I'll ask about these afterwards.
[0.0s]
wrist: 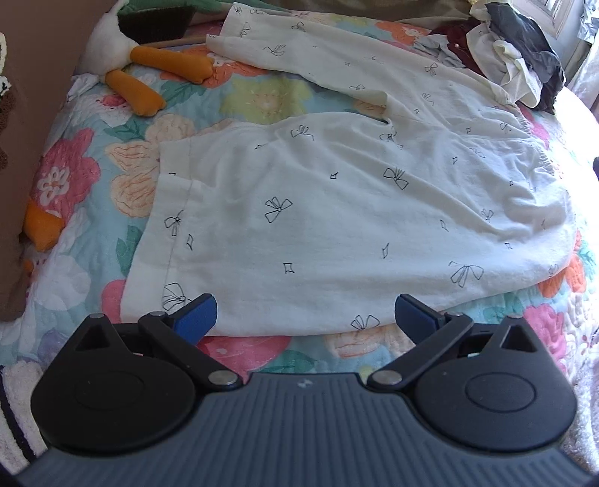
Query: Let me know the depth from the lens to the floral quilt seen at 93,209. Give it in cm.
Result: around 21.7 cm
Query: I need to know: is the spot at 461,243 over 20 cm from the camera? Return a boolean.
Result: true
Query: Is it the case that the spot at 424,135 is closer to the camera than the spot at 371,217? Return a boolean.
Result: false
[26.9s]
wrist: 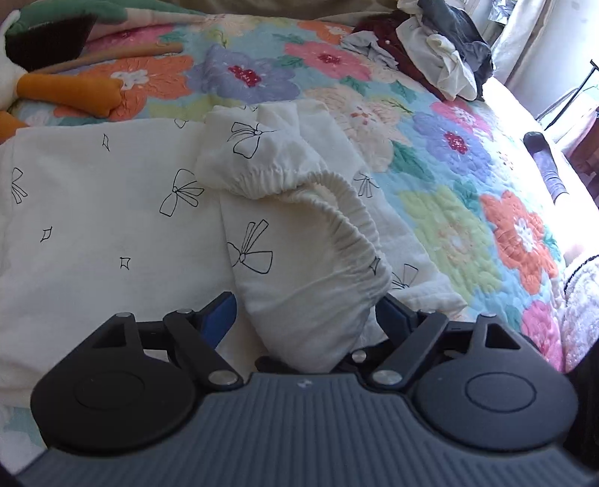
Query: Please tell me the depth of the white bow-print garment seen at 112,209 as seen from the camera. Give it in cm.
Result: around 16.9 cm
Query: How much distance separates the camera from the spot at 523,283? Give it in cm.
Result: around 27.9 cm
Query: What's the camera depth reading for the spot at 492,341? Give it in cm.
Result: around 7.7 cm
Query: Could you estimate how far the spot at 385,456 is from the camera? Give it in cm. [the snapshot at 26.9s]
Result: around 3.8 cm
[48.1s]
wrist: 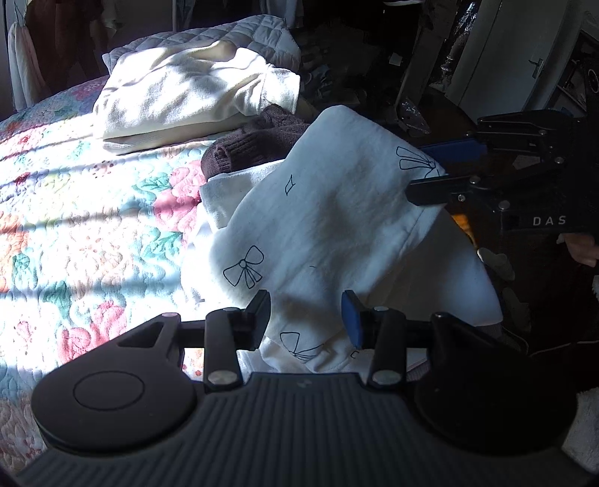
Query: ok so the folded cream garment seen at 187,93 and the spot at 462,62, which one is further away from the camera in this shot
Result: the spot at 462,62
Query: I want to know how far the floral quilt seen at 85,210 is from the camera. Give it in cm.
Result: around 33.0 cm
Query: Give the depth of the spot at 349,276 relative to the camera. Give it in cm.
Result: around 16.2 cm
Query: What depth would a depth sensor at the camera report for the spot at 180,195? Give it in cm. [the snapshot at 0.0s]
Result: around 25.2 cm
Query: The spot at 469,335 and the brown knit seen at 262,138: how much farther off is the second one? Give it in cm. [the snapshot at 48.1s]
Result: around 29.2 cm
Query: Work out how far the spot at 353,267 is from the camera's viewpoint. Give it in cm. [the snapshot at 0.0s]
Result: around 24.2 cm
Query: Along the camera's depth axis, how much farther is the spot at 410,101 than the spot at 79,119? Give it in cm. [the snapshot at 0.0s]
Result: around 11.3 cm
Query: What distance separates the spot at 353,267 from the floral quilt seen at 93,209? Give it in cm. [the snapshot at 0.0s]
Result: around 25.6 cm
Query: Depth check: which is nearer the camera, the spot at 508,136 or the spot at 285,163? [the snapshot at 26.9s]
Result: the spot at 285,163
